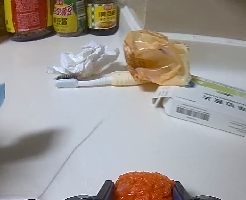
Using depth, how far is the point at (x=176, y=20) from the point at (x=139, y=158)? I need it in cm.
21.9 centimeters
Using depth, how far is the point at (x=136, y=146) from the point at (x=80, y=71)? I need it in cm.
13.5 centimeters
Using depth, how far is the point at (x=131, y=145) from the point at (x=81, y=183)? I need it in cm.
6.4 centimeters
How far is the point at (x=136, y=146) from where the picture was taken? I need it in cm.
22.9 centimeters
How do the point at (x=139, y=158) and the point at (x=80, y=71) compare, which is closer to the camera?
the point at (x=139, y=158)
